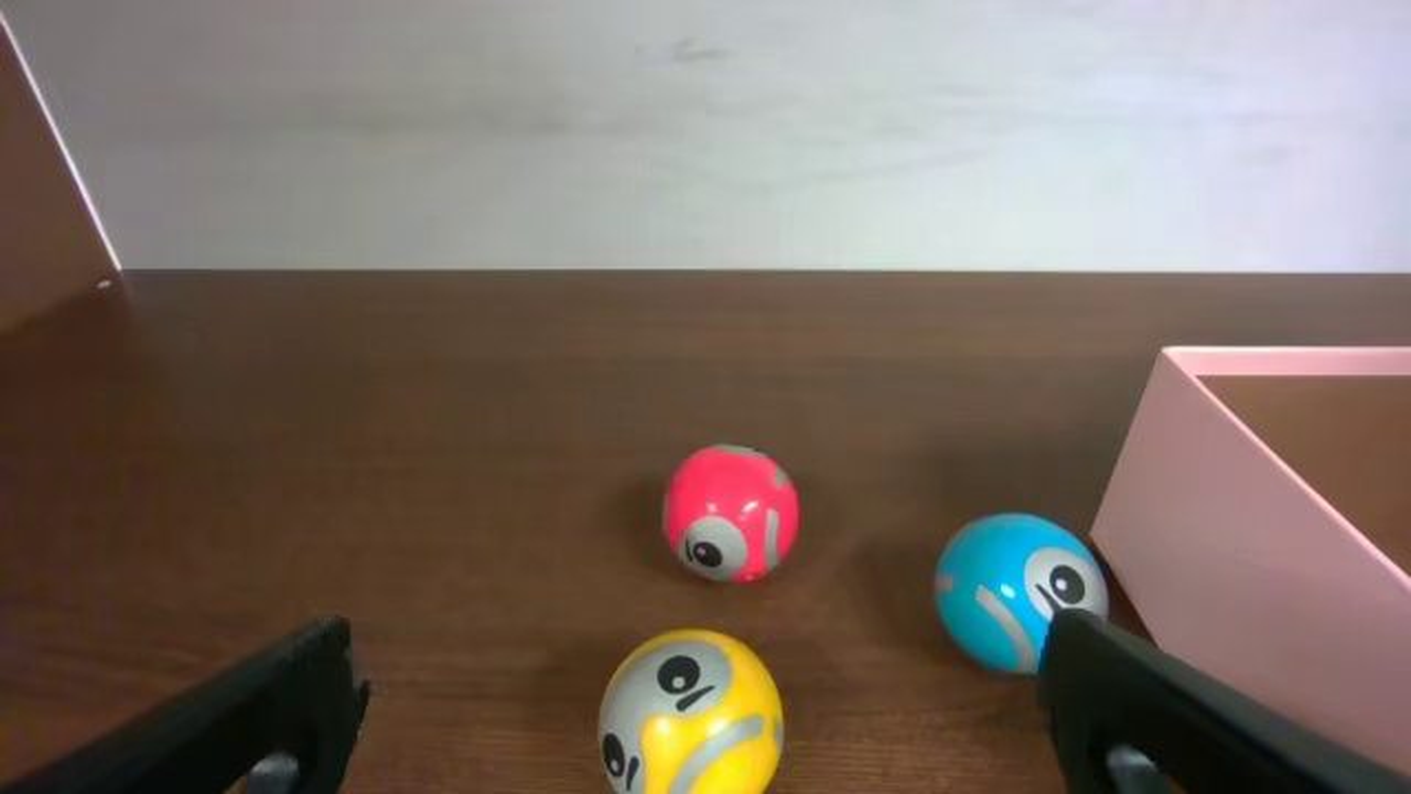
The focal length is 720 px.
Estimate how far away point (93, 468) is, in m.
0.39
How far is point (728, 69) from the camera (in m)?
0.54
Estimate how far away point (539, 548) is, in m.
0.34
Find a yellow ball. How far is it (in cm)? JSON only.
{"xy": [693, 709], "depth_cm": 20.3}
